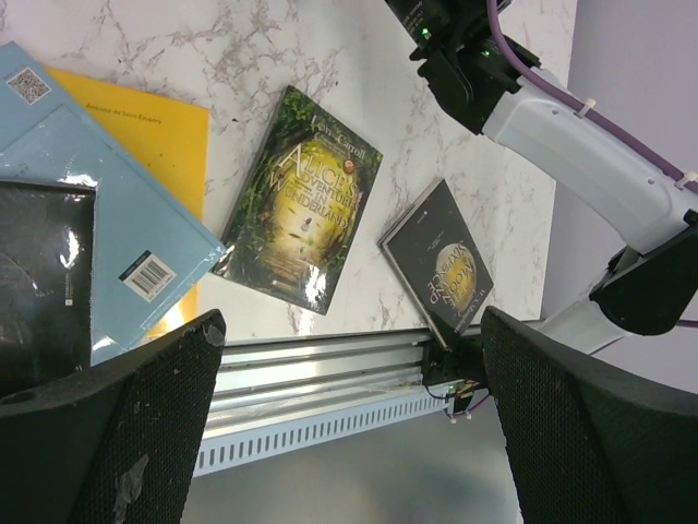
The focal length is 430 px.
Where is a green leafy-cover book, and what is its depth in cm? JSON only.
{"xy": [289, 234], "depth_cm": 47.0}
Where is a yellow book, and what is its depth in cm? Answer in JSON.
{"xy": [160, 130], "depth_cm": 37.6}
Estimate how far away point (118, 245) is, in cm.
34.5
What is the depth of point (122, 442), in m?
0.086
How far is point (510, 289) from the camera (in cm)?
79.4
